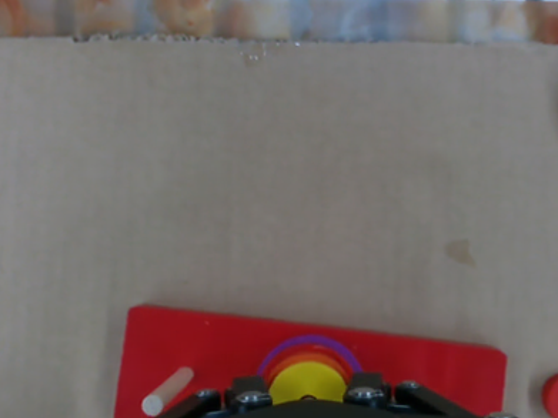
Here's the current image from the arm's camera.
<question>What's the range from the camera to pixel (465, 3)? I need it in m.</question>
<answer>Pixel (465, 3) sits about 0.324 meters away.</answer>
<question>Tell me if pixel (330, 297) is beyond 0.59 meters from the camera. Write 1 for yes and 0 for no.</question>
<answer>0</answer>
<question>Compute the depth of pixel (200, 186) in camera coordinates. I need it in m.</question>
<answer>Roughly 0.318 meters.</answer>
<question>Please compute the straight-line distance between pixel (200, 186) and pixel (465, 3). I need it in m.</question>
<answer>roughly 0.162 meters</answer>
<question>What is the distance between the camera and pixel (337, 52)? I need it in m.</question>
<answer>Somewhere near 0.320 meters.</answer>
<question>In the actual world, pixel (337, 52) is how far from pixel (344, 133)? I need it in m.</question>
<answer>About 0.041 meters apart.</answer>
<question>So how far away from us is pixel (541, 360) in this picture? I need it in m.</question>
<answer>It's about 0.305 meters away.</answer>
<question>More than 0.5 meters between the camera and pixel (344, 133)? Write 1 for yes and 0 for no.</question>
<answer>0</answer>
